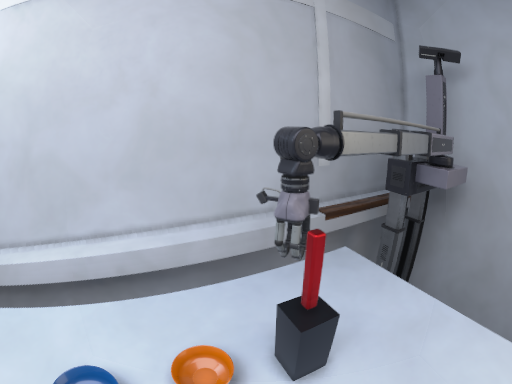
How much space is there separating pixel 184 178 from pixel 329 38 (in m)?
1.070

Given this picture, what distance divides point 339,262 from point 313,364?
52.7cm

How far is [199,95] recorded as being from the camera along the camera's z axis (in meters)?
0.930

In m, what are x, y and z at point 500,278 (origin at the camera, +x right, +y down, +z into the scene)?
(1.517, 0.537, 0.875)

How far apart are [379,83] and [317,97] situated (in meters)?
0.564

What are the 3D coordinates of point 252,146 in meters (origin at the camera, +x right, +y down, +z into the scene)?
(-0.016, -0.206, 1.083)

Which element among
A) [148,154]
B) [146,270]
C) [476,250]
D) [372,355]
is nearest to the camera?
[372,355]

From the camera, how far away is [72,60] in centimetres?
66.5

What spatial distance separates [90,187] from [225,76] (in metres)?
0.734

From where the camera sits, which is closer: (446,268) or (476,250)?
(476,250)

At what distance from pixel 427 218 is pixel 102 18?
2.202 metres

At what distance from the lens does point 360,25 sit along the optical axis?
1.174 metres

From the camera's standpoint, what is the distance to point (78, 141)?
764 millimetres

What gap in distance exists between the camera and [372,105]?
4.407 feet

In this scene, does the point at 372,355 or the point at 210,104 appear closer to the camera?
the point at 372,355

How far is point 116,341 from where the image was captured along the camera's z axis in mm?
489

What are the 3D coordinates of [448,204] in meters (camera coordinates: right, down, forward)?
(1.290, 0.084, 1.261)

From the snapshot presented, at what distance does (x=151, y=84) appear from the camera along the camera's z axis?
2.746ft

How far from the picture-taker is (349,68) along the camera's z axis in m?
1.208

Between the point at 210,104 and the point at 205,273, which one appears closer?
the point at 210,104

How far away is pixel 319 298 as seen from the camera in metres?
0.456

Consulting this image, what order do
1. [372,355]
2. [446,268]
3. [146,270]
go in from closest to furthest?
[372,355]
[146,270]
[446,268]

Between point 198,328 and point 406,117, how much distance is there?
71.31 inches
